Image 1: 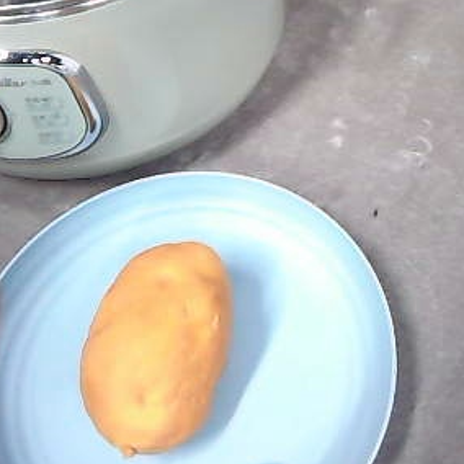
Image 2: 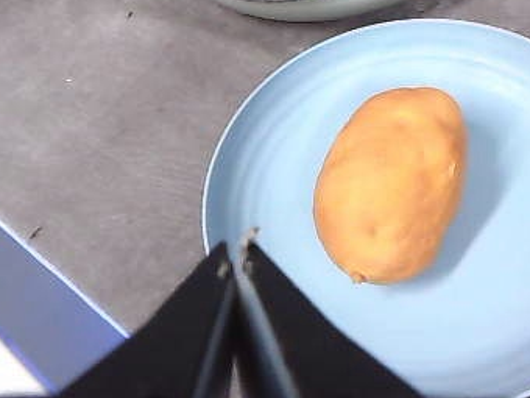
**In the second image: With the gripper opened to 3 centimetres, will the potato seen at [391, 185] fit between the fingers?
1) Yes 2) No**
2) No

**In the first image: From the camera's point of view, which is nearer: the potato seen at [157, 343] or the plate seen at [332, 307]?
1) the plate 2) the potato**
2) the potato

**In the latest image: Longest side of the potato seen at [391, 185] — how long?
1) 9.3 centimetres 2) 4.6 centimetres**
1) 9.3 centimetres

